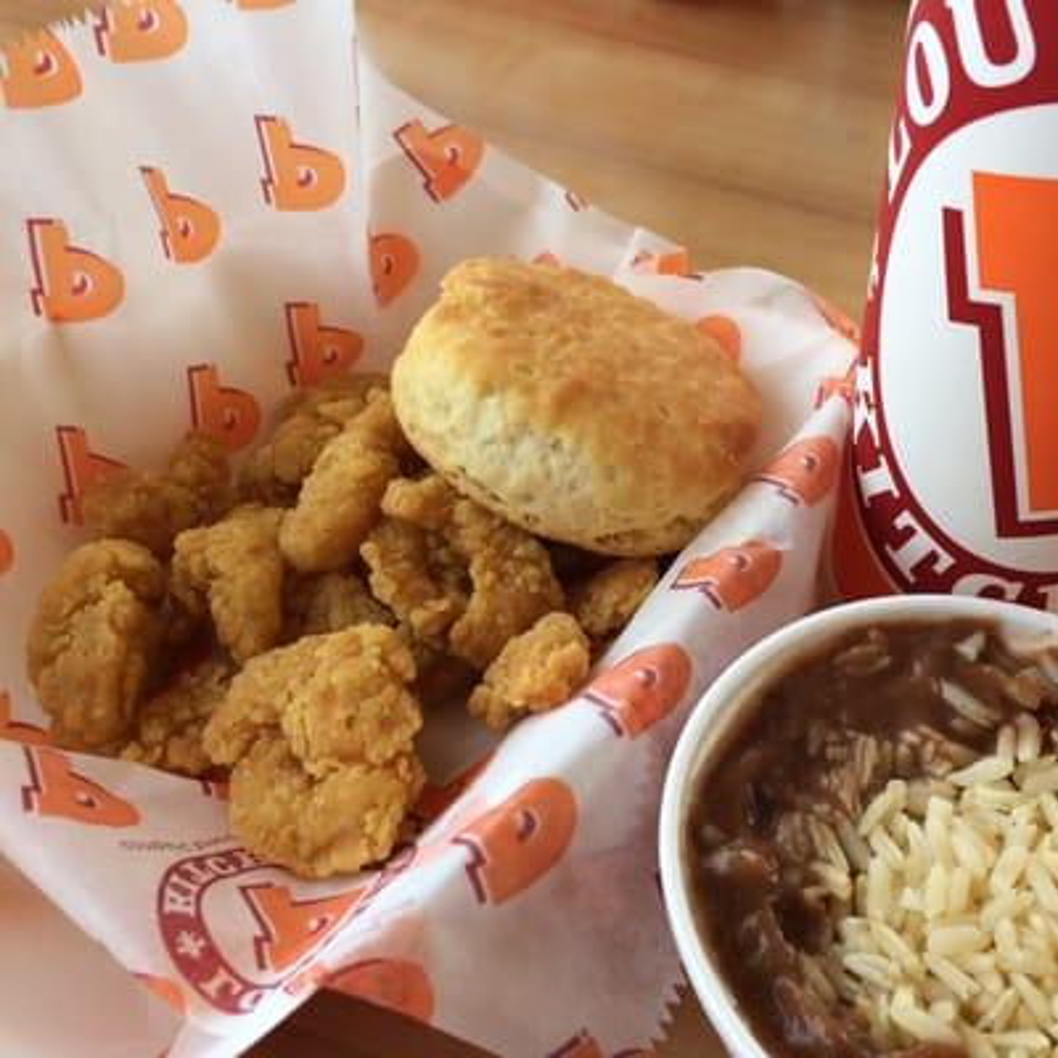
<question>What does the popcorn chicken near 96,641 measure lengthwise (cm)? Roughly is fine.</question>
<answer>4</answer>
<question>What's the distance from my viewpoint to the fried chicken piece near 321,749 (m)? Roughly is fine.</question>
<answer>0.41</answer>
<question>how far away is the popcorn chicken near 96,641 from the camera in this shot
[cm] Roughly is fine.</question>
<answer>42</answer>
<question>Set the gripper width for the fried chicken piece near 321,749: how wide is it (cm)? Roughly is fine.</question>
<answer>4</answer>
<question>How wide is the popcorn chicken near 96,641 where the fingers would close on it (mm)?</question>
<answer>26</answer>
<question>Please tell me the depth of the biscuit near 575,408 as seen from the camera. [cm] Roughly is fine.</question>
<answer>42</answer>
